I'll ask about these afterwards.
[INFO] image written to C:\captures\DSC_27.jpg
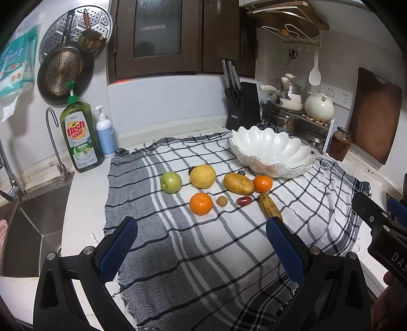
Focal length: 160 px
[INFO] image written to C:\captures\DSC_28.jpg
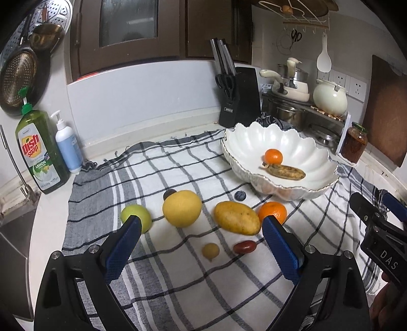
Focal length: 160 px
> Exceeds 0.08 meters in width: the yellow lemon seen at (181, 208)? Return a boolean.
False
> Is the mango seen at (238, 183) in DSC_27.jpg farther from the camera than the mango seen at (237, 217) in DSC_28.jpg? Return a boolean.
True
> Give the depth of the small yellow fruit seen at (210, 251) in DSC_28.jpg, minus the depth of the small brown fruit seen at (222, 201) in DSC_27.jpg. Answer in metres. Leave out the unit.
-0.128
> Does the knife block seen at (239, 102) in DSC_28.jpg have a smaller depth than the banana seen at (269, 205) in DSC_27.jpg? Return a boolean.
False
